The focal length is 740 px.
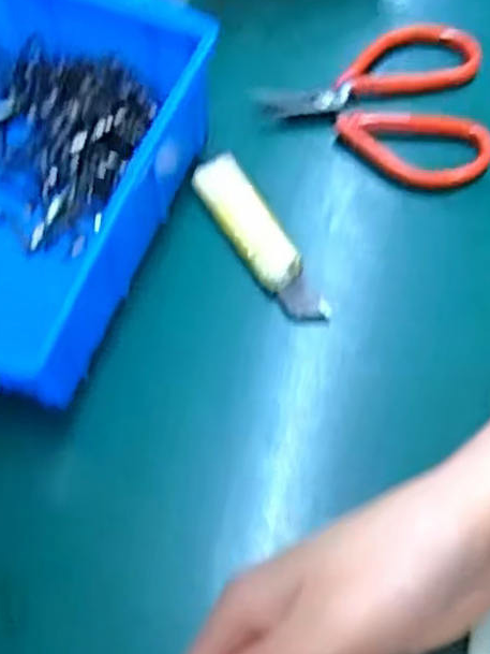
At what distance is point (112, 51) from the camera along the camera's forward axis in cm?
41.4

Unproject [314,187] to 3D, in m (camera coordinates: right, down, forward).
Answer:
(0.038, -0.072, 0.418)

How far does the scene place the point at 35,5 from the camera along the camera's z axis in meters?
0.411

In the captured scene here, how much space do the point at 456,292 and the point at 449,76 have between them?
0.130m

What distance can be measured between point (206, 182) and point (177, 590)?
21.3 cm

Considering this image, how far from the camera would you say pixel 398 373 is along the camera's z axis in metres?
0.374

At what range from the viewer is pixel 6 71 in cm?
43.6

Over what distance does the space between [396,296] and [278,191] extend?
85 mm

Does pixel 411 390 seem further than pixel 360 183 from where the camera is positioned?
No

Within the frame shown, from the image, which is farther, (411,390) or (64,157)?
(64,157)

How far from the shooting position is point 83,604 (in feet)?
1.107

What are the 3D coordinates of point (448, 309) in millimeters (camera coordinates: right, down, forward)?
(106, -7, 391)

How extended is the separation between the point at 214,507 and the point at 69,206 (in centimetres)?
17.7

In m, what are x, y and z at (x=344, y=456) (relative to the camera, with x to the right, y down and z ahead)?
(0.049, 0.064, 0.357)

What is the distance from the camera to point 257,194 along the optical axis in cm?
41.1

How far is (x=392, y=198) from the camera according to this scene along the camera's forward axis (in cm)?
41.5

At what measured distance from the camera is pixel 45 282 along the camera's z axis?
0.382 m

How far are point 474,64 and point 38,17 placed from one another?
0.236 m

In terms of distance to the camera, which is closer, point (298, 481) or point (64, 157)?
point (298, 481)

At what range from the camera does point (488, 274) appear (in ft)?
1.306

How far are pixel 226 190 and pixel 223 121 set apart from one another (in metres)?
0.047
